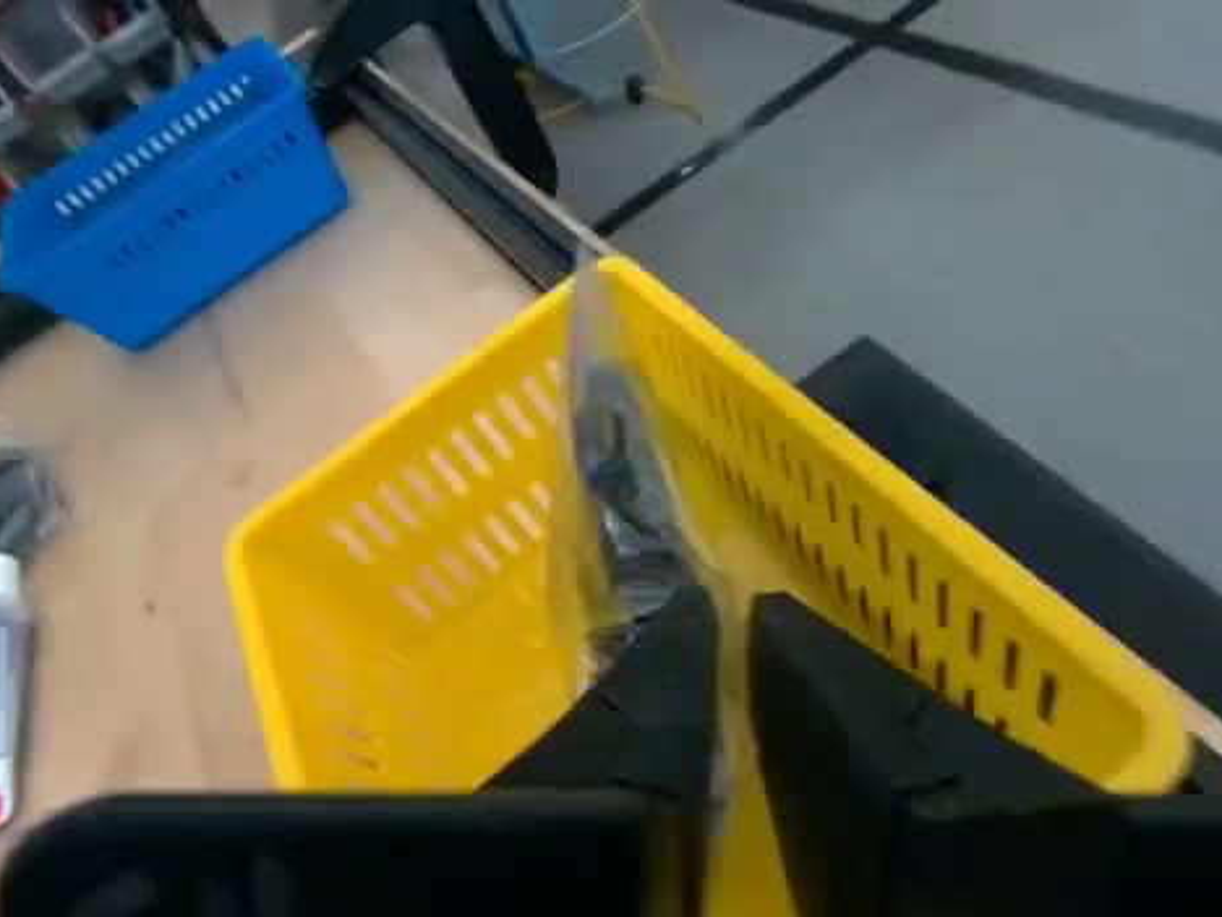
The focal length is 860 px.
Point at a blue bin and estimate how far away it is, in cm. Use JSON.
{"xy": [202, 184], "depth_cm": 35.1}
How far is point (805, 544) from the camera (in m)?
0.169
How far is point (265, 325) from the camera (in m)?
0.358
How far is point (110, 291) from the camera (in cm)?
36.3
